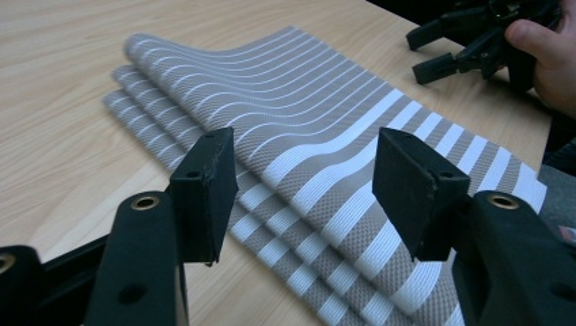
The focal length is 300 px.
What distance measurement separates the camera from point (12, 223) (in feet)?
0.56

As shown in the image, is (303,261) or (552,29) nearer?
(303,261)

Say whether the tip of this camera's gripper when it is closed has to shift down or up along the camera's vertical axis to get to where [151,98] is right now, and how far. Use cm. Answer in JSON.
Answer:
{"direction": "up", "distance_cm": 4.5}

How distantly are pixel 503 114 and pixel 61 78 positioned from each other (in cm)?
45.1

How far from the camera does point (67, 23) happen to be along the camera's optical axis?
0.993ft

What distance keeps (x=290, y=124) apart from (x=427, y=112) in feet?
0.51

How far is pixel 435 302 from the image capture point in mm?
141

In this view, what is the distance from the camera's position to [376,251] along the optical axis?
0.15 meters

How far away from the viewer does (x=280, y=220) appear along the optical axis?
0.17 metres

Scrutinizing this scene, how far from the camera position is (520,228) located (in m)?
0.06

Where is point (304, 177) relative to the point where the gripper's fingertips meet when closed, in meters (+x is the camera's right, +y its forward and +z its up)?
(0.005, 0.063, -0.013)

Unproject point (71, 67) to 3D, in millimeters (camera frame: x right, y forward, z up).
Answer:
(-195, 263, 86)

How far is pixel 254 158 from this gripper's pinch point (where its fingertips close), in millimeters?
77

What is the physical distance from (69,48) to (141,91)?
0.12m

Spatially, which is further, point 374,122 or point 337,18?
point 337,18

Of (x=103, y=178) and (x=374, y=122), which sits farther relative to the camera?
(x=374, y=122)

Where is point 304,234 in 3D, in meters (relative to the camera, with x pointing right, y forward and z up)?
(0.010, 0.168, -0.040)

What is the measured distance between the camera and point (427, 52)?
40.0cm

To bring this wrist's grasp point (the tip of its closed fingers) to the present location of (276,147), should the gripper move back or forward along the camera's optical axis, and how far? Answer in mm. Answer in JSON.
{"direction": "forward", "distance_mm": 75}

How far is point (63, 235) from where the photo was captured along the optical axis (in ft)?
0.57

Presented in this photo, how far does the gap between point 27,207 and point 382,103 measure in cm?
29.8

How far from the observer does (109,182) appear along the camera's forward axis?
0.20 metres

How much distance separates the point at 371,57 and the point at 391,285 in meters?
0.30

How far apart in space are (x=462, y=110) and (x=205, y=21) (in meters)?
0.32

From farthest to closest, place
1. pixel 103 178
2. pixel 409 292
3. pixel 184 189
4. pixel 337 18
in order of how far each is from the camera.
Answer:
pixel 337 18
pixel 103 178
pixel 409 292
pixel 184 189

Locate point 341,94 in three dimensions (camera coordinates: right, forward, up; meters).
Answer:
(0.055, 0.303, 0.071)

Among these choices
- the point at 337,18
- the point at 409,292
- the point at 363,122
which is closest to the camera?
the point at 409,292
